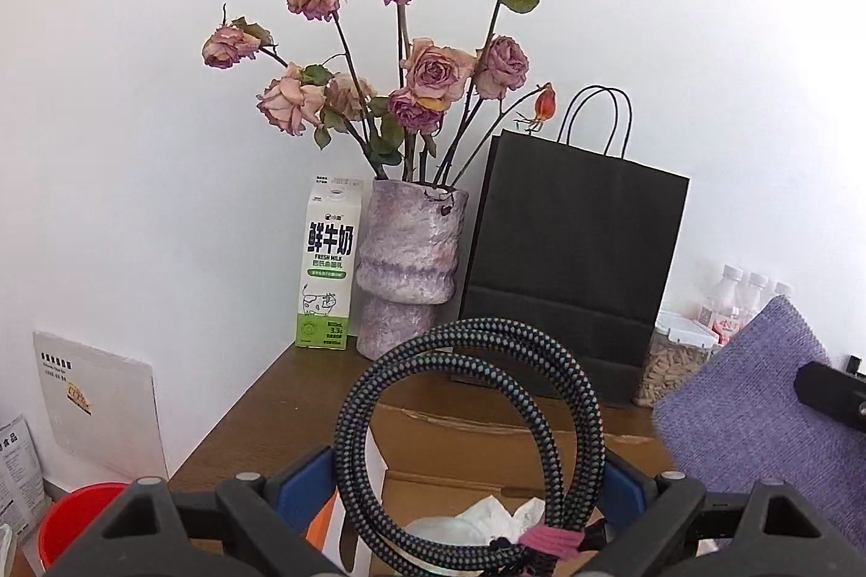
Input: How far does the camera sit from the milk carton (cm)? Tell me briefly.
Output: 57.2 cm.
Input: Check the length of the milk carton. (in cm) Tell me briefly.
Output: 23.0 cm, roughly.
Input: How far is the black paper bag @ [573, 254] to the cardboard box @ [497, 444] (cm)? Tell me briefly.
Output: Approximately 28.3 cm.
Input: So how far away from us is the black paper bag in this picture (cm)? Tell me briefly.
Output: Approximately 54.9 cm.
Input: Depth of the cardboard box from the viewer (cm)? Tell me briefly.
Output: 37.3 cm from the camera.
